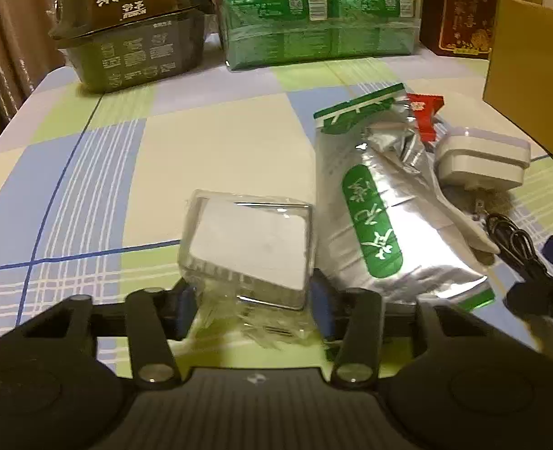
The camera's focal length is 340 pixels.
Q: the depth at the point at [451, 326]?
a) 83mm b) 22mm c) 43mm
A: a
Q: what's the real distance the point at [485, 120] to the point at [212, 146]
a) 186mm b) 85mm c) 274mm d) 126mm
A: c
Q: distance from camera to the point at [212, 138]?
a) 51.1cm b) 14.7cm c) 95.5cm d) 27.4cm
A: d
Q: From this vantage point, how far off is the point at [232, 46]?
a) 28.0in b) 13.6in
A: b
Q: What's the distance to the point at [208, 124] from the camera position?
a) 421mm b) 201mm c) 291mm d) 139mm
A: c
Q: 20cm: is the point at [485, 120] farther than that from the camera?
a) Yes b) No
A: a
